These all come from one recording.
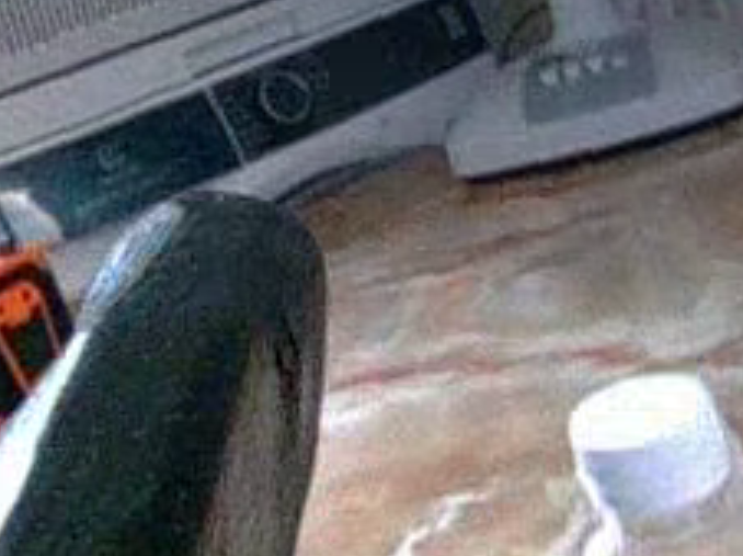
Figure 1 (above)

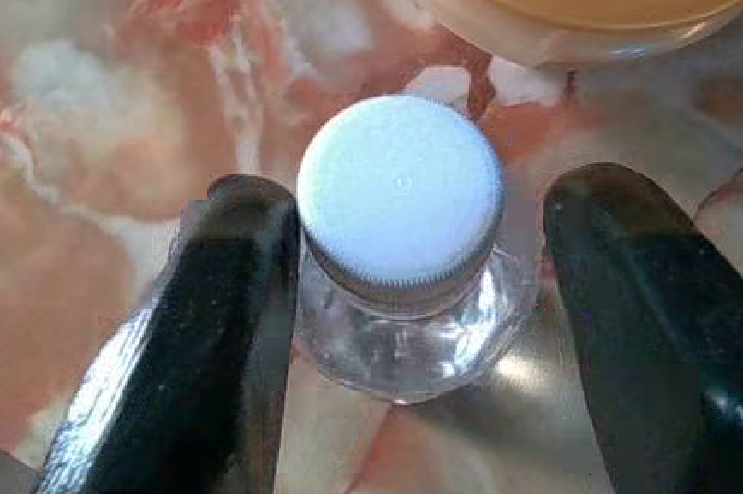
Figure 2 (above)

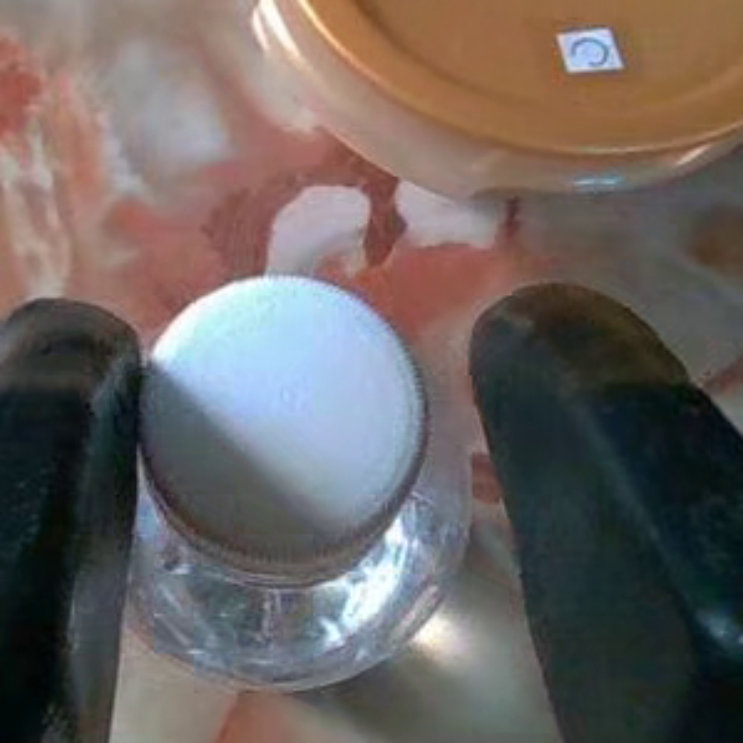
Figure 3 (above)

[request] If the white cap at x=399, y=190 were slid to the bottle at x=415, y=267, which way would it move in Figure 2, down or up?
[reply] down
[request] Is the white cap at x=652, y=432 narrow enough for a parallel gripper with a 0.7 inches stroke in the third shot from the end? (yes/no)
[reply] no
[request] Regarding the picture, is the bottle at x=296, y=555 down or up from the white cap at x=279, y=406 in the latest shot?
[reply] down
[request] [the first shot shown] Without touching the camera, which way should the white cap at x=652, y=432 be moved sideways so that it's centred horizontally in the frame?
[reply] left
